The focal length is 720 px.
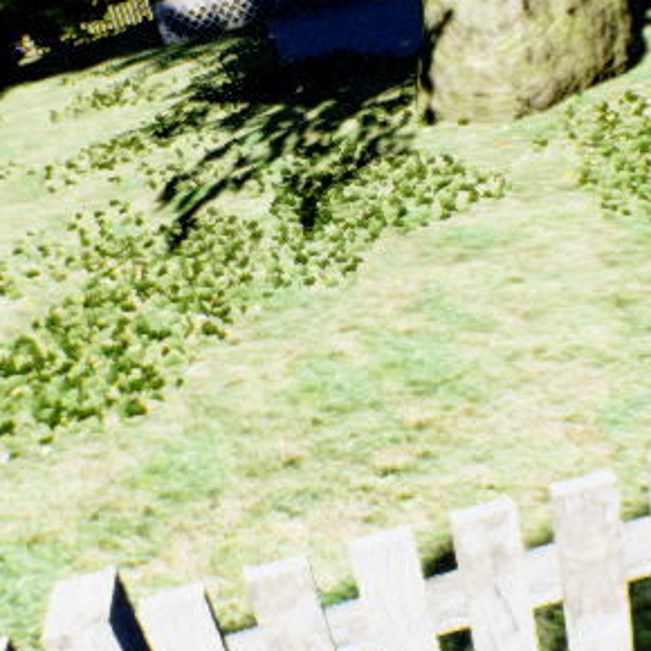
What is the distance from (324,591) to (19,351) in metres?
3.11

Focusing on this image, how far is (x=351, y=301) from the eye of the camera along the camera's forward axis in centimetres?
473

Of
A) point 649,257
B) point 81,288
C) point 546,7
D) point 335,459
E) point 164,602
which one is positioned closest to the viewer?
point 164,602

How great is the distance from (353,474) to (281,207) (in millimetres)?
3299

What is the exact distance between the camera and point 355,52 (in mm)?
11603

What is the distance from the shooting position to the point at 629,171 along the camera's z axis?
5.43 m

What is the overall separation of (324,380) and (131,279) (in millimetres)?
2232

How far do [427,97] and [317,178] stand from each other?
6.00ft

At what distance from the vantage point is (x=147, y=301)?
211 inches

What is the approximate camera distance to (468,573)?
1459 mm

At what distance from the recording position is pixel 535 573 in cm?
153

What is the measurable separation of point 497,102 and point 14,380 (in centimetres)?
506

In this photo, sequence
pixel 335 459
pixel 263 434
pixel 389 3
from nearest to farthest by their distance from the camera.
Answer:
pixel 335 459, pixel 263 434, pixel 389 3

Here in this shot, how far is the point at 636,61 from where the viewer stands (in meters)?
7.84

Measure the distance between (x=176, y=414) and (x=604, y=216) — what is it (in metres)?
3.13

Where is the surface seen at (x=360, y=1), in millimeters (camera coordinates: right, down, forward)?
(896, -8292, 17166)

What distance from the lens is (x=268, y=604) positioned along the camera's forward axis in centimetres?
142

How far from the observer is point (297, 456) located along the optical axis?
362 cm

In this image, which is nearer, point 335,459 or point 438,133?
point 335,459

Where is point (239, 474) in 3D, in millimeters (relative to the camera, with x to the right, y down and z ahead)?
(-415, 677, 3606)

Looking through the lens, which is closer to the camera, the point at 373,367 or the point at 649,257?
the point at 373,367

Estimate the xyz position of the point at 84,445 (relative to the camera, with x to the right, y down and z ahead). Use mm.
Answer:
(-1313, 615, 4059)

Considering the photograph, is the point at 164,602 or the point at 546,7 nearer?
the point at 164,602
